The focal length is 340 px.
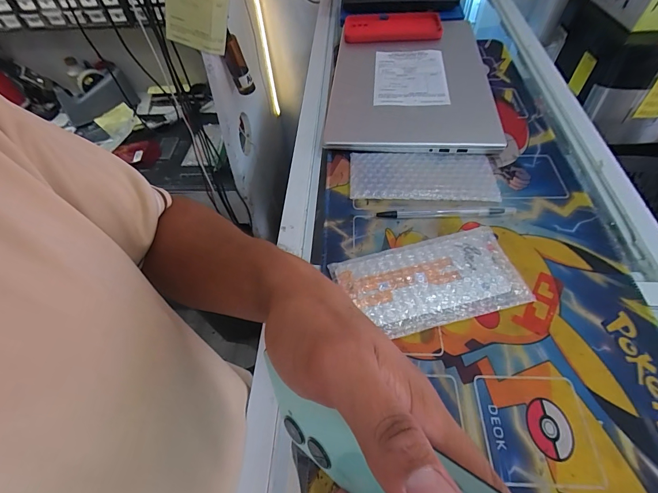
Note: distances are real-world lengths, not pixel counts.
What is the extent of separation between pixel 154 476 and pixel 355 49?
0.622 metres

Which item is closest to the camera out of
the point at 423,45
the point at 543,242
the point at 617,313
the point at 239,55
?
the point at 617,313

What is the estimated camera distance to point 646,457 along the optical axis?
9.61 inches

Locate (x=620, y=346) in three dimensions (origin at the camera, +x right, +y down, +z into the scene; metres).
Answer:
(0.245, 0.084, 0.288)

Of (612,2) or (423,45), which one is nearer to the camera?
(423,45)

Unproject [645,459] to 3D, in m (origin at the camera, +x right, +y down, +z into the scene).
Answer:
(0.225, 0.152, 0.244)

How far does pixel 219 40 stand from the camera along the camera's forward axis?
0.599 metres

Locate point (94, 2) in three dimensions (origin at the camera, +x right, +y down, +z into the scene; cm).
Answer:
(-53.8, -56.2, 78.8)

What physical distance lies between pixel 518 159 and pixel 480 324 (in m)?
0.233

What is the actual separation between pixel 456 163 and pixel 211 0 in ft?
1.546

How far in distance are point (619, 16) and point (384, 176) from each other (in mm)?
717

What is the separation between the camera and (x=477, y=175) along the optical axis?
1.312 ft

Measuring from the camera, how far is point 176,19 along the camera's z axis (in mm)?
573

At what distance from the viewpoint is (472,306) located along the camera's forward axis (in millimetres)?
314

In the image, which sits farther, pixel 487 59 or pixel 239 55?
pixel 239 55

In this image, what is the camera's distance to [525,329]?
301mm

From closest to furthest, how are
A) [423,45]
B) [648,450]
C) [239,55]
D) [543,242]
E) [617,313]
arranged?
[648,450] → [617,313] → [543,242] → [423,45] → [239,55]

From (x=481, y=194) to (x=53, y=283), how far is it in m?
0.380

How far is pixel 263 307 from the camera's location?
21.9 centimetres

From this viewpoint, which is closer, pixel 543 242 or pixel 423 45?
pixel 543 242

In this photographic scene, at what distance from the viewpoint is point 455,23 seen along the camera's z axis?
60.1 centimetres

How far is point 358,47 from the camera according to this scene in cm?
57.6

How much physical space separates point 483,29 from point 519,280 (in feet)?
2.758
